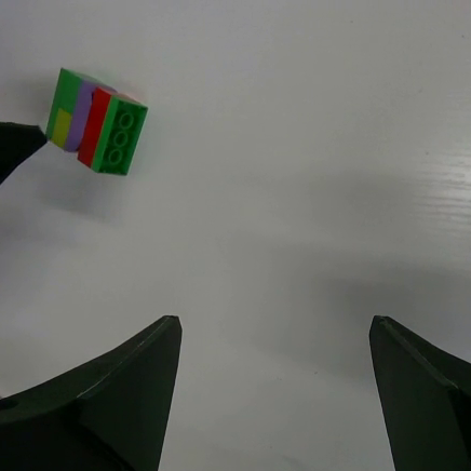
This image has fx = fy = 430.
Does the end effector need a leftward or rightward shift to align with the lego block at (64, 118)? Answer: Easy: left.
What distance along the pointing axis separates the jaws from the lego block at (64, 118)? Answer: Still 0.255 metres.
